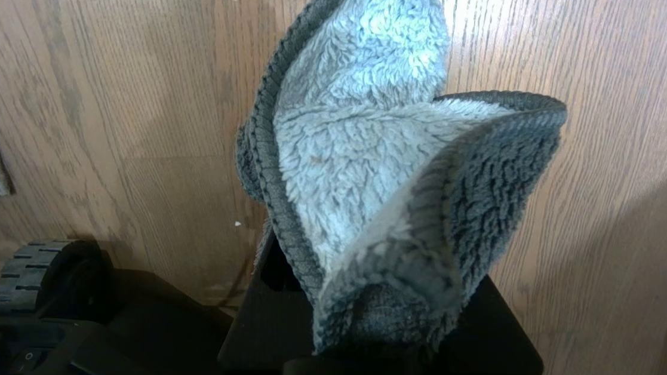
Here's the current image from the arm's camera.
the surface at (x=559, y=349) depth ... 0.60 m
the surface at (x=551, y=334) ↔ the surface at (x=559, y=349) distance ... 0.04 m
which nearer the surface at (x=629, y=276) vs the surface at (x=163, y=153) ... The surface at (x=163, y=153)
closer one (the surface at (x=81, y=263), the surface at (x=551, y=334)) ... The surface at (x=81, y=263)
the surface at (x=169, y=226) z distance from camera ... 0.50 m
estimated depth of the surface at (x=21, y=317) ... 0.38 m
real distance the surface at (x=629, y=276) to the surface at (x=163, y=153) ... 0.64 m
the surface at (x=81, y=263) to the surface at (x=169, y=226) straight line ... 0.11 m
